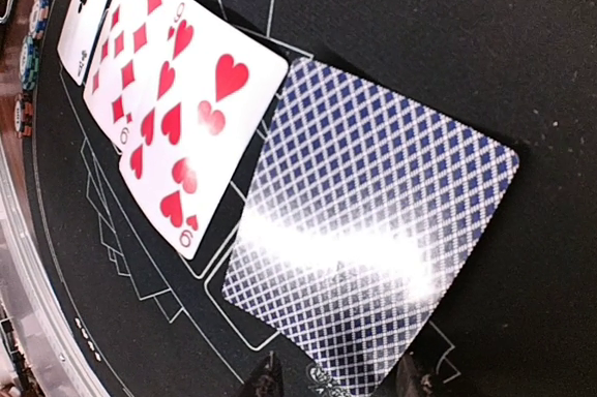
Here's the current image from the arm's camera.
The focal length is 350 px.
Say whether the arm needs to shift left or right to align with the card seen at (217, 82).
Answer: In the photo, the card seen at (217, 82) is found to the left of the gripper.
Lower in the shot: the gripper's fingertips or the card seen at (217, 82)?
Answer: The gripper's fingertips are lower in the shot.
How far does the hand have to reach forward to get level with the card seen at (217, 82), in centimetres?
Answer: The along-axis distance from the fingertips to the card seen at (217, 82) works out to 4.6 cm.
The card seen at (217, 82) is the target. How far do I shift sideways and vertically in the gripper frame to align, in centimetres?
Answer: To center the card seen at (217, 82) on the tool axis, the gripper moves 3.9 cm to the left and 7.5 cm up.
